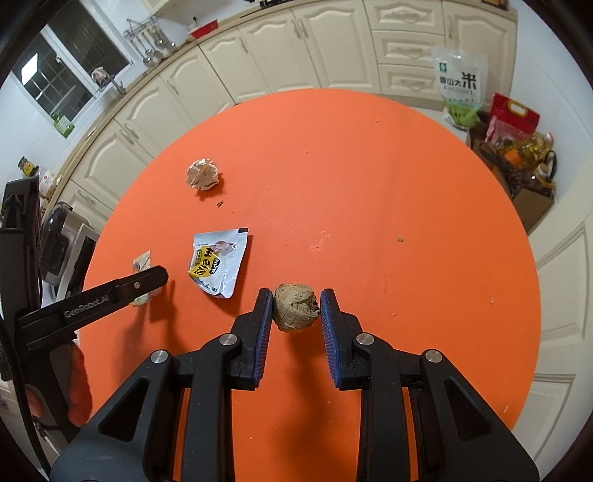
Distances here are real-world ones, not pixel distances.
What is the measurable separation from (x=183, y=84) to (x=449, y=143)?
1728 mm

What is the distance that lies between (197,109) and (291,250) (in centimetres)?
173.1

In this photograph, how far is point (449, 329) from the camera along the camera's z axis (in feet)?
0.333

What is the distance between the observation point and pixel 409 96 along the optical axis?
104.6 cm

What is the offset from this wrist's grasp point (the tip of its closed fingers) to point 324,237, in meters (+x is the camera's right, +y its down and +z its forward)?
(0.019, -0.039, 0.026)

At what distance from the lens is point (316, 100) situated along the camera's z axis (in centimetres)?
23.3

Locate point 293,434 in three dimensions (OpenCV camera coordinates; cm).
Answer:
(0.0, 11.7, 10.3)

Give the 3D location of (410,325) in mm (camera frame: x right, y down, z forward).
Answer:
(66, 48, 111)

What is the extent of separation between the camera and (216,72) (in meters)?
1.374

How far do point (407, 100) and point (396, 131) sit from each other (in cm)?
132.1

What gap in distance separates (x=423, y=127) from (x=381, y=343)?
0.621 feet

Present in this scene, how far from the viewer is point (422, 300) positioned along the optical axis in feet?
0.377

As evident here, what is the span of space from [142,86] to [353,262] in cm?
161.9

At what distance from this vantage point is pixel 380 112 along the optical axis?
0.192 metres

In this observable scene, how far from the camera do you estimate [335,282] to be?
0.455 feet

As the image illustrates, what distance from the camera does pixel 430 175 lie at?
0.146 meters

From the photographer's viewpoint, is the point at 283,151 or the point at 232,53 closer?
the point at 283,151

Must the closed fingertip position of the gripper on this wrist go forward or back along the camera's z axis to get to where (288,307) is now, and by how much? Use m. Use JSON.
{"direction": "back", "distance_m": 0.023}

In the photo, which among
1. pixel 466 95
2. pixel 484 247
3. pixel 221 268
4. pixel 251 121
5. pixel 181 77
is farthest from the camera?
pixel 181 77

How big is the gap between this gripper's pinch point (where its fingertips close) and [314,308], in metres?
0.022

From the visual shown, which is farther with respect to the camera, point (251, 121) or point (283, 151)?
point (251, 121)

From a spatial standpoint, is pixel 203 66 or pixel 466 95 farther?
pixel 203 66

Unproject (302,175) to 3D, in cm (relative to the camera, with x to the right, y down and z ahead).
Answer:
(0.7, -5.4, 18.6)

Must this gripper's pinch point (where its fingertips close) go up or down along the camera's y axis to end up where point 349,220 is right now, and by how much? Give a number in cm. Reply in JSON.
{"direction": "up", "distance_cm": 5.1}

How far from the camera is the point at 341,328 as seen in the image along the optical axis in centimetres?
8.3

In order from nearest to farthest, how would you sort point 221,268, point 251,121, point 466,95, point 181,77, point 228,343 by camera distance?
point 228,343 → point 221,268 → point 251,121 → point 466,95 → point 181,77

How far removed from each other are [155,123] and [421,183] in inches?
62.00
